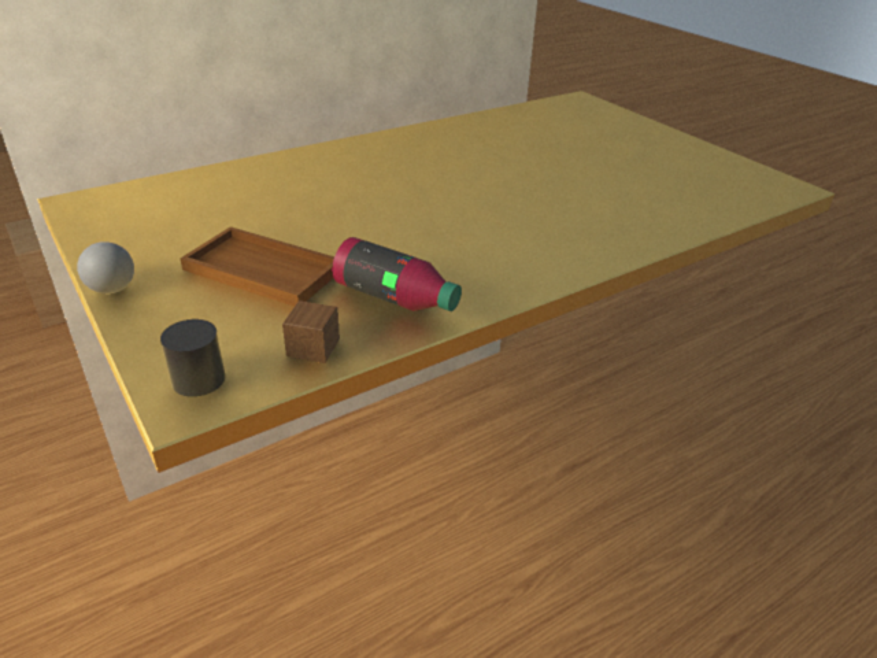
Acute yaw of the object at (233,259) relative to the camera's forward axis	66 degrees
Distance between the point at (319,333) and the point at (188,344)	12cm
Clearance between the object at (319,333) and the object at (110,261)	21cm
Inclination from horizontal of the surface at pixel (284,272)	0 degrees
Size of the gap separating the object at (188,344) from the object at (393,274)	17cm
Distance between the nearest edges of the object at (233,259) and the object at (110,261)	5cm
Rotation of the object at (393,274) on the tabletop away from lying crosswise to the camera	31 degrees
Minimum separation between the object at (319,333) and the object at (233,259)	5cm
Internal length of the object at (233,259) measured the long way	15cm
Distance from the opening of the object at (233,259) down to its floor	1cm
